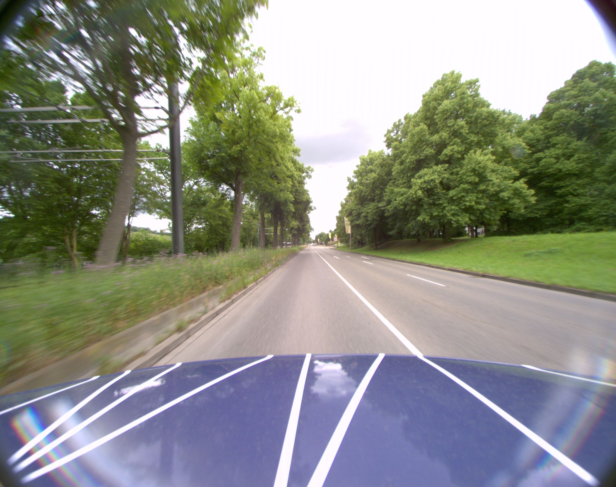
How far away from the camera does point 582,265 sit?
9077mm

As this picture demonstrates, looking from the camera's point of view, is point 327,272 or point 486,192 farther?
point 486,192

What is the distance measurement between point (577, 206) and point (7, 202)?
4807 centimetres

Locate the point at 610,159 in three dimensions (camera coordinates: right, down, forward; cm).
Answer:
(2785, -796, 2001)

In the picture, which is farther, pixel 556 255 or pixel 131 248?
pixel 131 248

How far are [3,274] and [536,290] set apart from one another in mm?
27191

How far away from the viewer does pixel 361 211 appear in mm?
34500

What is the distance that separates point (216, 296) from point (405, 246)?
2896cm

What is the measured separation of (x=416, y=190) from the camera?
60.8 ft

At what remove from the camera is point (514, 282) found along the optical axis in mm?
8439

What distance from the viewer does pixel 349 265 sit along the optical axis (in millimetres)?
16182

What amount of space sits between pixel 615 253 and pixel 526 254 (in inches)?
137

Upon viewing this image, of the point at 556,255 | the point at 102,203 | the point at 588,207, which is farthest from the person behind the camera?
the point at 588,207

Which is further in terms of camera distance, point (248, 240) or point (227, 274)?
point (248, 240)

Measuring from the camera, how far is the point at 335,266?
623 inches

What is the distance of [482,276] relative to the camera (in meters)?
9.95

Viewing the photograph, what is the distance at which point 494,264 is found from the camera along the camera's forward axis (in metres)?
12.2

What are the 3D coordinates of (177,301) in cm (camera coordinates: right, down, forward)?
(-270, 114, 444)

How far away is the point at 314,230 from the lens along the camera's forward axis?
59500 millimetres

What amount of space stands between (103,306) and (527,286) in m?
12.0

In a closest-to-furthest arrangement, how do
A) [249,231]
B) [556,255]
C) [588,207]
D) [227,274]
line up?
[227,274] → [556,255] → [588,207] → [249,231]

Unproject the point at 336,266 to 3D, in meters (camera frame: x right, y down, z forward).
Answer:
(2.03, 1.50, 16.02)

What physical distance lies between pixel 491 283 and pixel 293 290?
27.2 feet
